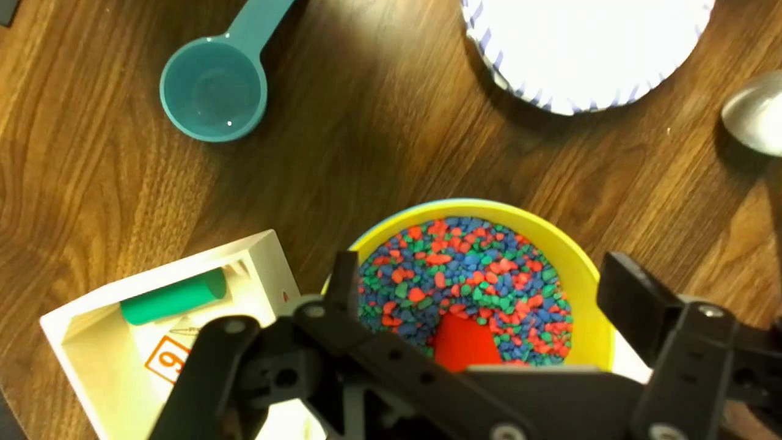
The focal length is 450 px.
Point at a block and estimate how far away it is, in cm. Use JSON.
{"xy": [466, 344], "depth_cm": 26.2}
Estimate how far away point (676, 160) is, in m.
0.32
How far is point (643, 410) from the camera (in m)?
0.07
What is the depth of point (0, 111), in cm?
30.5
